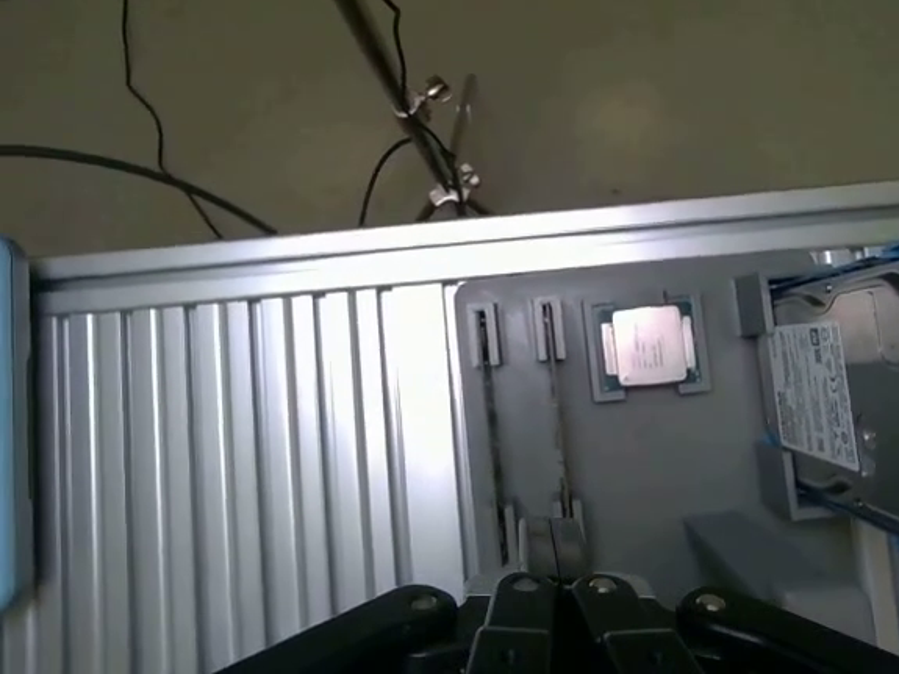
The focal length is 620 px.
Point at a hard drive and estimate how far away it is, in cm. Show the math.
Position in the image: (884, 416)
Edges: (879, 264), (886, 529)
Size in the image = √((886 - 879)² + (529 - 264)²) = 265 px
Actual size ≈ 10.2 cm
Distance = focal length × actual size / size in the image = 620 × 10.2 / 265 = 23.9 cm
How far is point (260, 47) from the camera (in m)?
1.225
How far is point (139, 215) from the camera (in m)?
1.197
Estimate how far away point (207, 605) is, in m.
0.351
